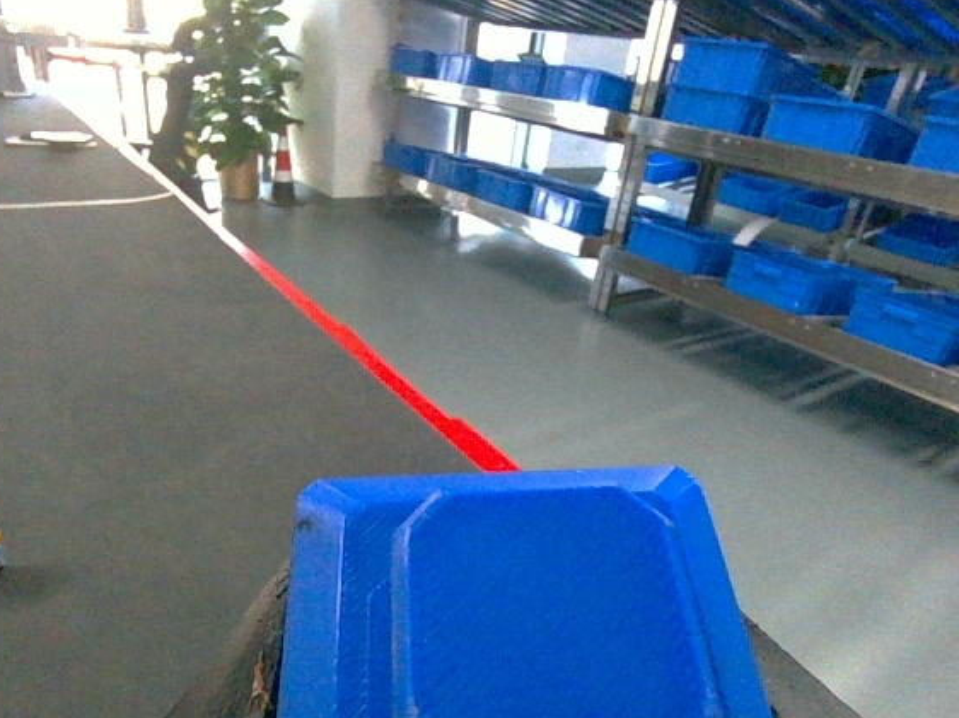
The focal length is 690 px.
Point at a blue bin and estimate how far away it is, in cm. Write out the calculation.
Location: (456, 599)
Edge pixels: (284, 640), (748, 640)
Size in the image = 748 - 284 = 464 px
Real size: about 4.5 cm
Distance from the camera = focal length * real size / size in the image = 690 * 4.5 / 464 = 6.7 cm
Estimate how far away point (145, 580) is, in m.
0.47
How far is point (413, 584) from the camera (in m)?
0.07
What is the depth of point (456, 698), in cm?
6.1
